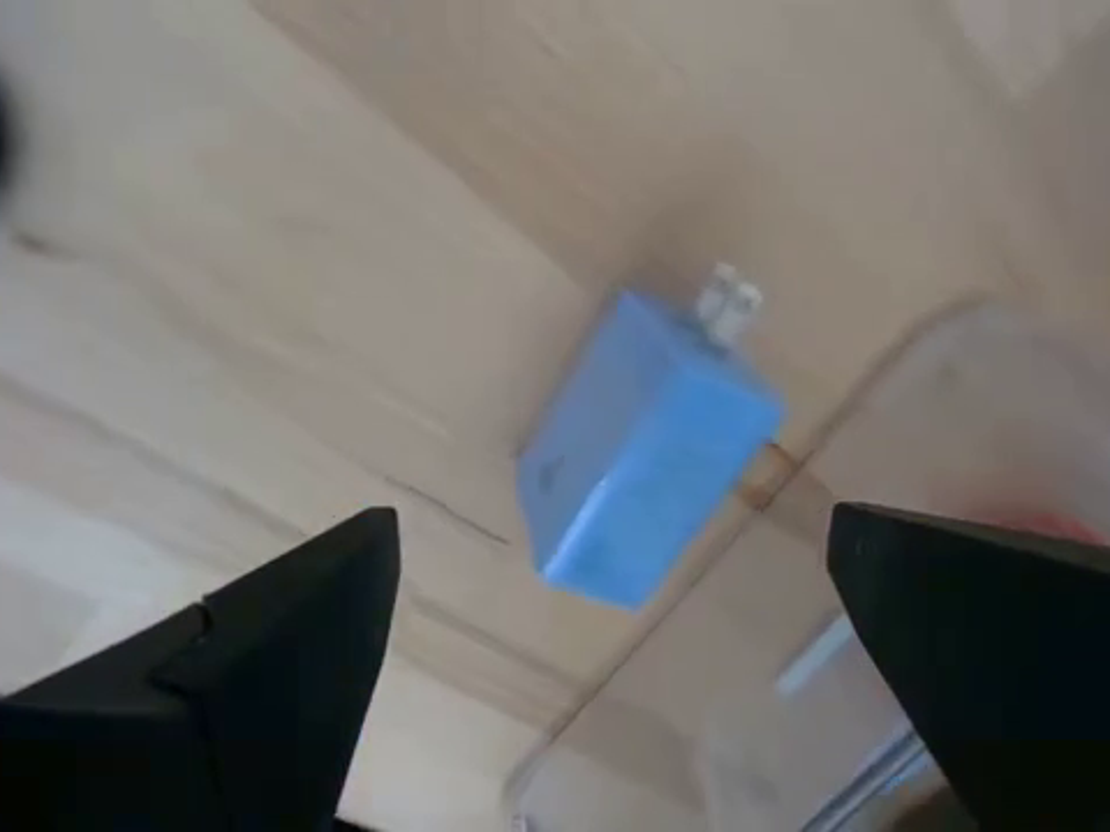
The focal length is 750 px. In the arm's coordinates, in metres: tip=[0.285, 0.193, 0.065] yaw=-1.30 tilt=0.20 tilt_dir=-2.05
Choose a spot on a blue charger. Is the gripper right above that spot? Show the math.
Blue charger: pixel (644, 472)
Going straight down, the gripper lands at: (551, 332)
Offset right in the image ~ 0.013 m
Offset up in the image ~ -0.013 m
Image right, in the arm's axes = (cos(yaw), sin(yaw)) = (cos(-1.30), sin(-1.30)) = (0.267, -0.964)
Image up, in the arm's axes = (-sin(yaw), cos(yaw)) = (0.964, 0.267)
Move = offset right * image right + offset up * image up = 0.013 * (0.267, -0.964) + (-0.013) * (0.964, 0.267) = (-0.009, -0.016) m
Target = tip + move = (0.285, 0.193) + (-0.009, -0.016) = (0.276, 0.177) m
Length of the move = sqrt((-0.009)**2 + (-0.016)**2) = 0.018 m
Lined up (within 0.02 m)? 0.018 < 0.02, so yes
